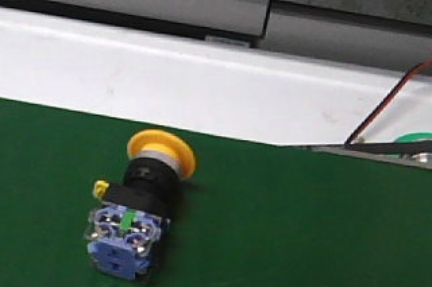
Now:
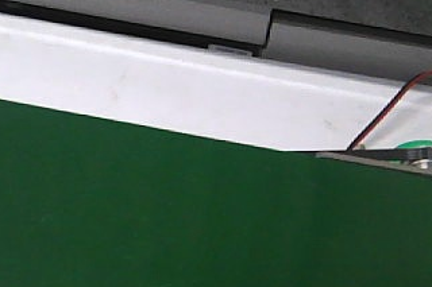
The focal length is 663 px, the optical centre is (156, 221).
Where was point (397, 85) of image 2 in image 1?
[396, 76]
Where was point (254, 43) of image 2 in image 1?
[250, 34]
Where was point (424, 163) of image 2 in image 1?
[424, 157]
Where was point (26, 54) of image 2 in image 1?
[19, 47]
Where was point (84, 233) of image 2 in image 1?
[78, 233]
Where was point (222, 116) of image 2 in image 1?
[218, 109]
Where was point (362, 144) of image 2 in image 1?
[361, 137]
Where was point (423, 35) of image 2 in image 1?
[422, 24]
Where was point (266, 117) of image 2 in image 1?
[264, 110]
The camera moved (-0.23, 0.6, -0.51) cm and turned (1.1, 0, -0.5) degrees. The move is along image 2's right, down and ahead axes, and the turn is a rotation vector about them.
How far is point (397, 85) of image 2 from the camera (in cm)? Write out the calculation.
Same point in image 1: (396, 76)
Lens distortion: small
Corrected for the turn = (396, 76) rotated by (-1.1, 0, 0.5) degrees = (396, 91)
Parallax in y = 91 - 85 = 6 px, too small to triangulate
Depth: about 56.3 cm
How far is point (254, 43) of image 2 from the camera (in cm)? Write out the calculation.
Same point in image 1: (250, 34)
Lens distortion: small
Corrected for the turn = (250, 34) rotated by (-1.1, 0, 0.5) degrees = (251, 48)
Parallax in y = 48 - 43 = 5 px, too small to triangulate
Depth: about 57.6 cm
